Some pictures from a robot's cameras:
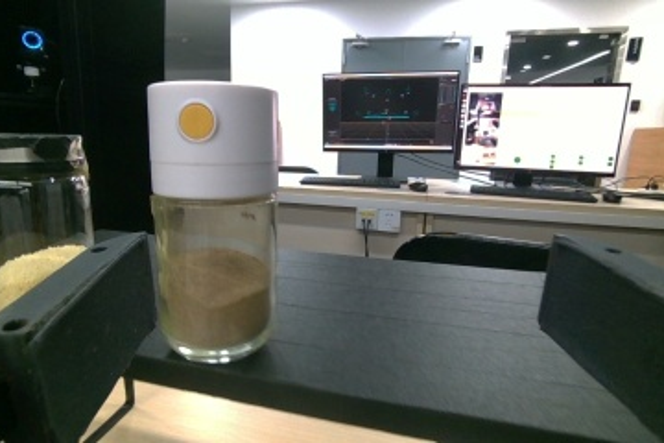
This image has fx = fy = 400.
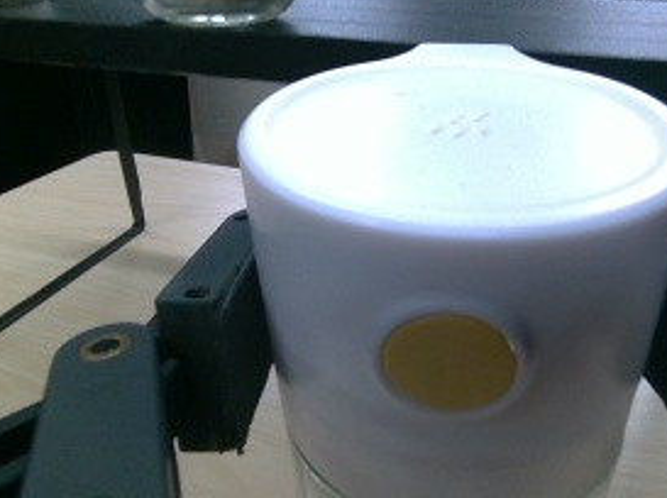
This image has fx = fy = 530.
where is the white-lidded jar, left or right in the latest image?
Right
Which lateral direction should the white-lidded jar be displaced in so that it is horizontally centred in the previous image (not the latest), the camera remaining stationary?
Right
